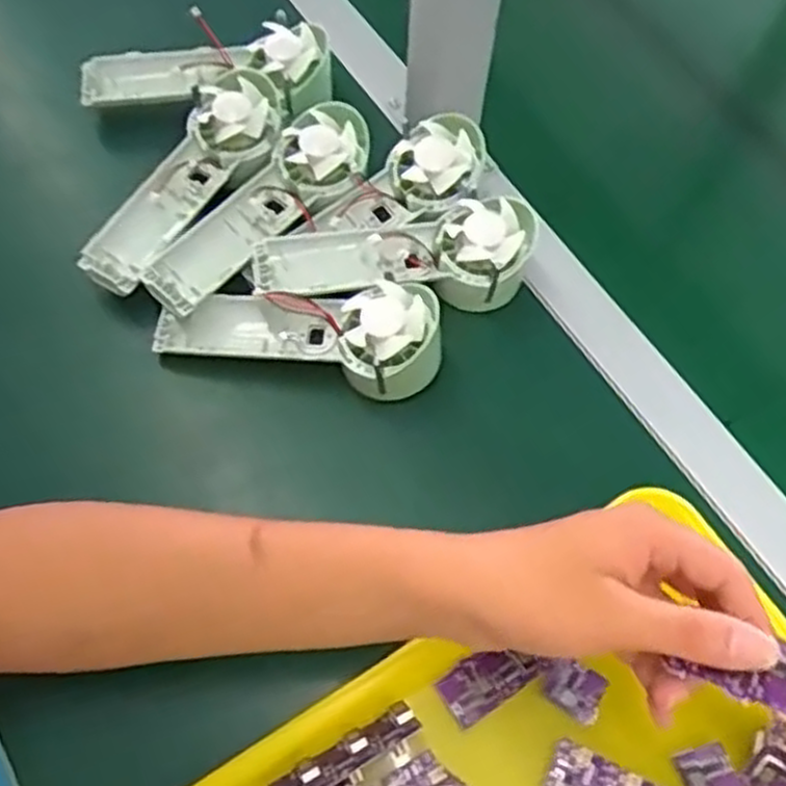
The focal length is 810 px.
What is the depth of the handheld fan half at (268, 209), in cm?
53.1
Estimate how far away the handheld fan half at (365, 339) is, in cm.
51.0
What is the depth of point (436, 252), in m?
0.492
